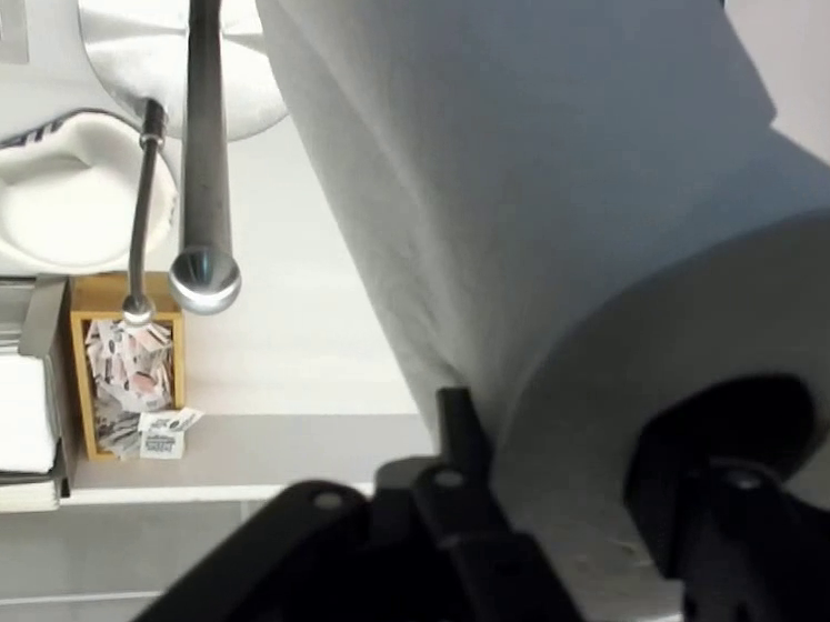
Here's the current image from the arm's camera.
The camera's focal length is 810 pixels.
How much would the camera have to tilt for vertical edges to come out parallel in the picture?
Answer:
51°
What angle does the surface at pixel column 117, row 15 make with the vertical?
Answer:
88°
